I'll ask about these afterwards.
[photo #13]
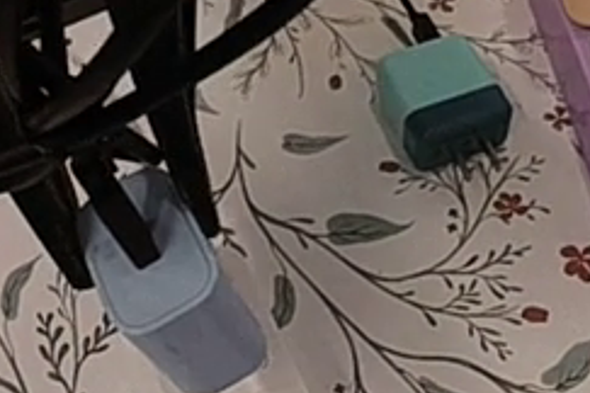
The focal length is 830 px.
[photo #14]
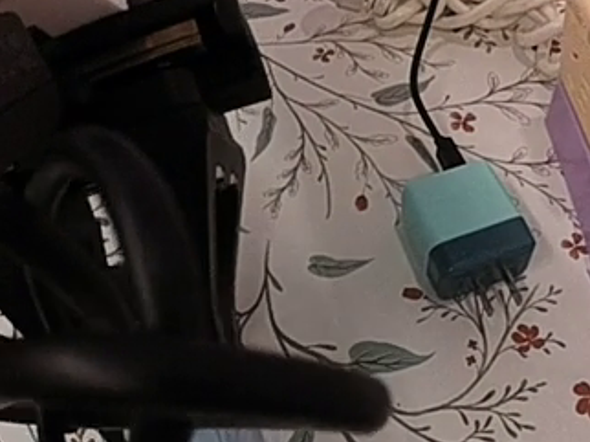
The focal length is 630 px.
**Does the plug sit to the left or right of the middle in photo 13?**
right

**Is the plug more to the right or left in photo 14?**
right

